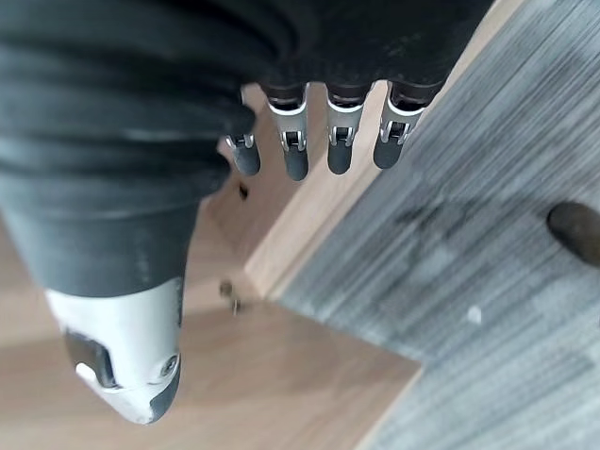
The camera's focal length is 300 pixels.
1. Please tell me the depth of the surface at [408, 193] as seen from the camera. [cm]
From the lens, the surface at [408, 193] is about 62.8 cm away.
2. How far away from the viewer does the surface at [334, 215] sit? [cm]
The surface at [334, 215] appears at a camera distance of 68.1 cm.
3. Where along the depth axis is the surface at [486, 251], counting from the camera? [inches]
Seen from the camera, the surface at [486, 251] lies at a depth of 21.7 in.
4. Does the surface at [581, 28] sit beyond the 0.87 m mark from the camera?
no
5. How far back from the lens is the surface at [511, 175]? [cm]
From the lens, the surface at [511, 175] is about 53.7 cm away.
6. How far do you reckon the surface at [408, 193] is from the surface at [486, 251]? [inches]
From the surface at [408, 193] to the surface at [486, 251] it is 6.9 in.
